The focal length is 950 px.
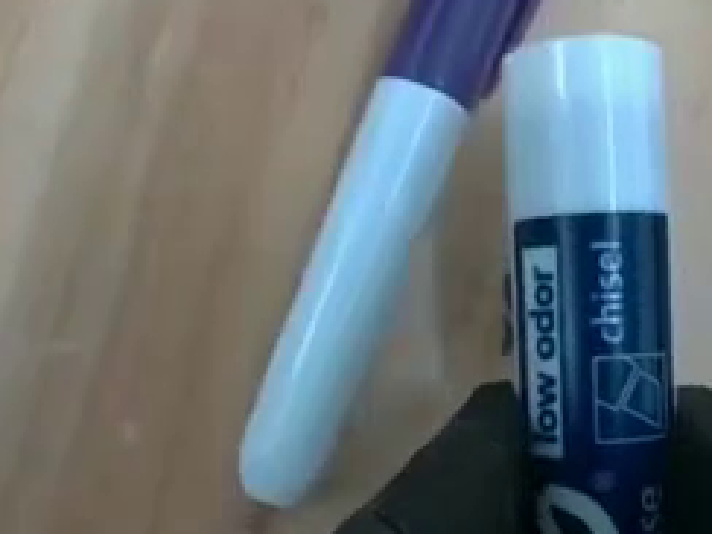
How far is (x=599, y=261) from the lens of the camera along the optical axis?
0.297 ft

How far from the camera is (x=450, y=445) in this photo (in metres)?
0.088

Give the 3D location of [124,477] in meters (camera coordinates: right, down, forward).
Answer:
(-0.026, 0.024, 0.116)

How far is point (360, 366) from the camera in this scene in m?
0.111

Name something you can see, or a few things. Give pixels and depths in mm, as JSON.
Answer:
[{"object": "dark blue marker", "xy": [587, 515], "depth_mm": 89}]

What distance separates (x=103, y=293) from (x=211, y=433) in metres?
0.021

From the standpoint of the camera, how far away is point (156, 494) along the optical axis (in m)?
0.116

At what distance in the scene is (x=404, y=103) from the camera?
0.111m

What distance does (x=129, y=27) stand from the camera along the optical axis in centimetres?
12.0

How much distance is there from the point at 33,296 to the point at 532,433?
61mm

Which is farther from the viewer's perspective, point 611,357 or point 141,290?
point 141,290

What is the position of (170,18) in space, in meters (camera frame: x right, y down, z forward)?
(-0.022, -0.031, 0.120)

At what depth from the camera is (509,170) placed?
9.8cm

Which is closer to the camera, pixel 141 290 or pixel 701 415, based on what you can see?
pixel 701 415

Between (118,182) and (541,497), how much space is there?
0.205 feet

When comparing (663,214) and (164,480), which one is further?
(164,480)

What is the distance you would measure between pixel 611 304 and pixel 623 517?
2.1 cm

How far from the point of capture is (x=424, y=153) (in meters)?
0.111
